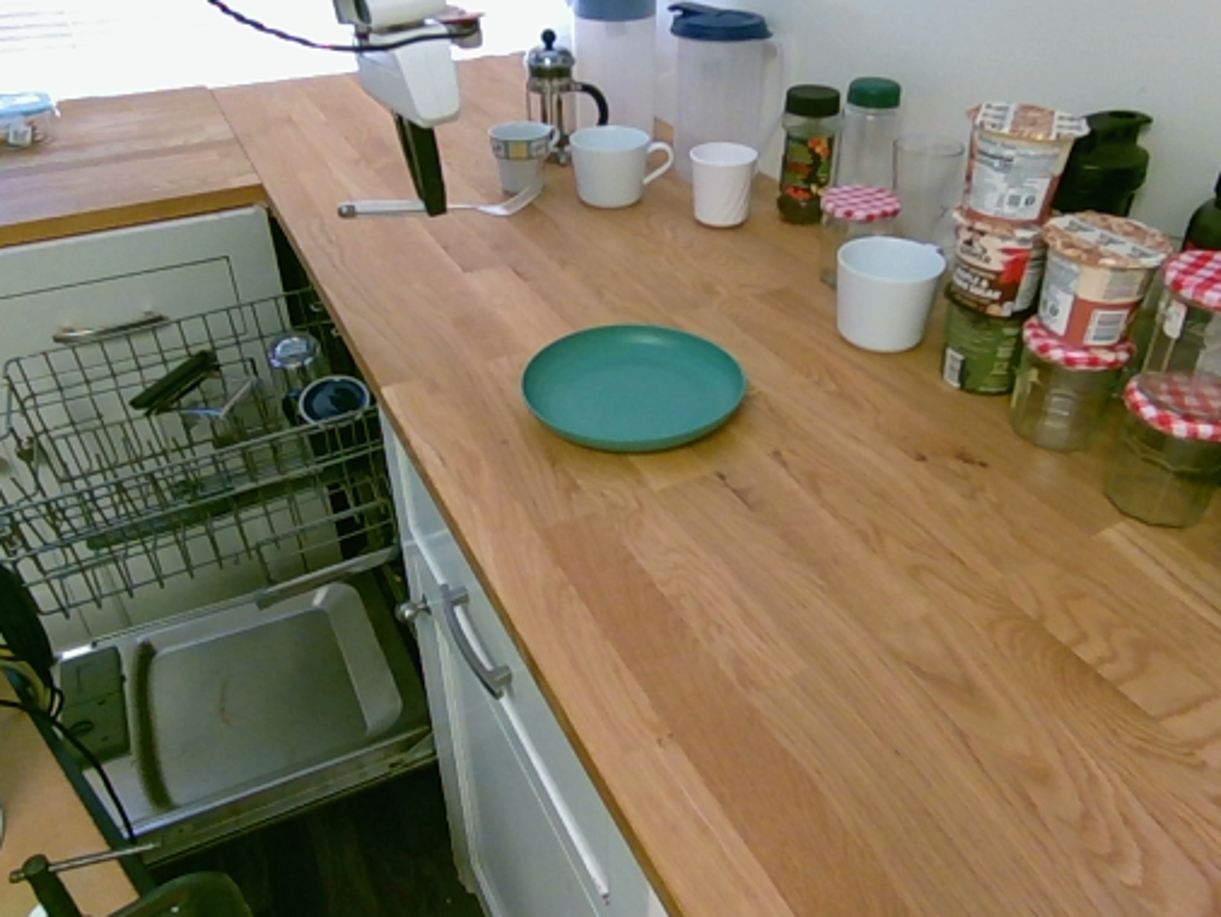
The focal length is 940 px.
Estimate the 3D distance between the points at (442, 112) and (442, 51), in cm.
4.6
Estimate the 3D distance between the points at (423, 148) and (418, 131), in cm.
1.6
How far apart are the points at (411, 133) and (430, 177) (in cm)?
4.5
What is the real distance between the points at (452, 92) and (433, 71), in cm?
2.2
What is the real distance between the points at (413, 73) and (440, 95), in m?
0.026
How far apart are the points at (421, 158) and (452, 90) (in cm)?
10.6
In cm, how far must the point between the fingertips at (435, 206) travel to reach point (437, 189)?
2.4
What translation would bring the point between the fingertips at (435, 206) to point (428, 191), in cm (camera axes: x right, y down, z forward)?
-0.2, -0.9, -2.3
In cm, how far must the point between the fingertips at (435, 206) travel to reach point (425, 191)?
2.6
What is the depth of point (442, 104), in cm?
76.3
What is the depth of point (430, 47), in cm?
74.6
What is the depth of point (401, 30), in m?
0.742
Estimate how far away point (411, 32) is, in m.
0.742
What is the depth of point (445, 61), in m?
0.753
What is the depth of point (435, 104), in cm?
76.0
